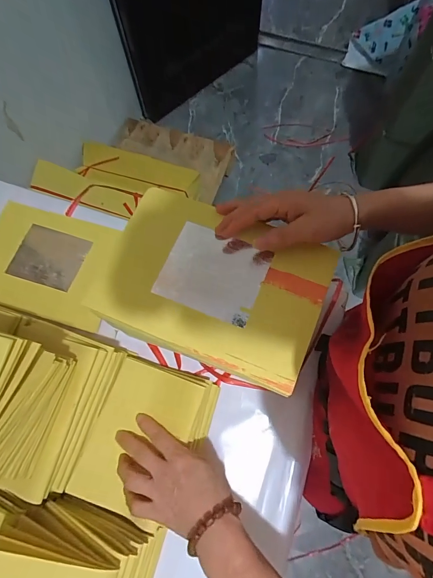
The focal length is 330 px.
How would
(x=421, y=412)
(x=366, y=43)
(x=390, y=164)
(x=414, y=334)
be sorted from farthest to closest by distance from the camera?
(x=366, y=43)
(x=390, y=164)
(x=414, y=334)
(x=421, y=412)

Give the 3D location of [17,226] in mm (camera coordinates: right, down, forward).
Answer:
(-316, -99, 518)

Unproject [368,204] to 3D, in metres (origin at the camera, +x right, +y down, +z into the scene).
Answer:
(0.149, -0.083, 0.317)

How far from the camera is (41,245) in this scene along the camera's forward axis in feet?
1.677

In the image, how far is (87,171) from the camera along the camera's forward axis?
4.129 feet

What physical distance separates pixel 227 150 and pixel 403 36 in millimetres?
1064

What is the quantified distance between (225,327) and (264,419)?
0.629ft

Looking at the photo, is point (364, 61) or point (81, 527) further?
point (364, 61)

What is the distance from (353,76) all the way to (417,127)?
34.14 inches

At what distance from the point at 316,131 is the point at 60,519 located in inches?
73.75

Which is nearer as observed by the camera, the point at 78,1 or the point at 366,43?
the point at 78,1

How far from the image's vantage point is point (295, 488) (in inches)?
15.93

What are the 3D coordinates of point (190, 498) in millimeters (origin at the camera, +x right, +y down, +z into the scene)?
(-25, 203, 316)

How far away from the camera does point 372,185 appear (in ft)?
5.123

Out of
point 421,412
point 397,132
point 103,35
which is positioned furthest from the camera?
point 103,35

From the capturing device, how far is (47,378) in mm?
311

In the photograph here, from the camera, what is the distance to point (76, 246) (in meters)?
0.509

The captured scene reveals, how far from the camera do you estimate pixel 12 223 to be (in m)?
0.521

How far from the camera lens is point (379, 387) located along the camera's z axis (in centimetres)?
22.3

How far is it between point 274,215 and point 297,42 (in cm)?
219.4

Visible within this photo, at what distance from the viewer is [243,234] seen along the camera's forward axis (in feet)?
1.111

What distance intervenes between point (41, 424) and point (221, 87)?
1.902 metres
